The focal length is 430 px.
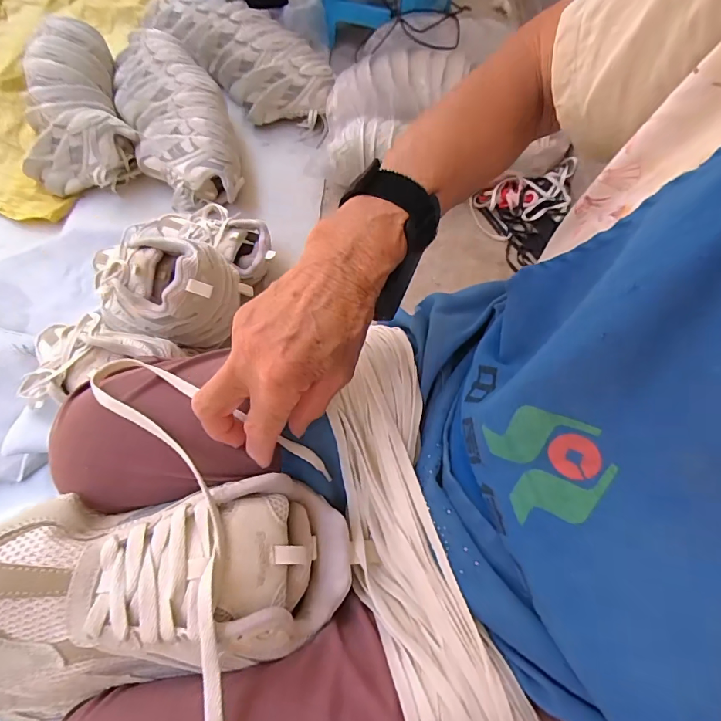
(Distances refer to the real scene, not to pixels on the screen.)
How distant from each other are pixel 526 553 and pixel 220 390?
19.7 cm

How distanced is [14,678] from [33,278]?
0.845 m

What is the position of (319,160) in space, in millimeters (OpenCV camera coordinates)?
(-83, -399, 866)

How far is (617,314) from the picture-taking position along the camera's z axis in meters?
0.193

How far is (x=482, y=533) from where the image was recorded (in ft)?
0.881

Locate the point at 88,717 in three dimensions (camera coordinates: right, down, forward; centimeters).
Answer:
(-14.6, 19.2, 23.3)

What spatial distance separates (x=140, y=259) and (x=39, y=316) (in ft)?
1.401

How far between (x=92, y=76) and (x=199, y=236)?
0.562 meters

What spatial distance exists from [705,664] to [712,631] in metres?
0.015

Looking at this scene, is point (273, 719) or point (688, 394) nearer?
point (688, 394)

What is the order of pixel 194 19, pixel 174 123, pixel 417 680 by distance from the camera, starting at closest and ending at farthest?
1. pixel 417 680
2. pixel 174 123
3. pixel 194 19

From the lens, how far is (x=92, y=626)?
0.218m

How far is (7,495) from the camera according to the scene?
0.668m

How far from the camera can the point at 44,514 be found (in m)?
0.241

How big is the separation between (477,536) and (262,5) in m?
1.423

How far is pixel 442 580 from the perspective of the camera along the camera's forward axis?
0.272m

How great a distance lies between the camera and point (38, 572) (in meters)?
0.219

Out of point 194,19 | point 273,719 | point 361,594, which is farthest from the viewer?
point 194,19

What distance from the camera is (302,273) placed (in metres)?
0.250

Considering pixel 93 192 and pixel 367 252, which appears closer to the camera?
pixel 367 252

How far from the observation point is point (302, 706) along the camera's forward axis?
9.35 inches

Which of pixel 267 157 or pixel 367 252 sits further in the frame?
pixel 267 157

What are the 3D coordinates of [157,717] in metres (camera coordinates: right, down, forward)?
(-0.105, 0.185, 0.224)
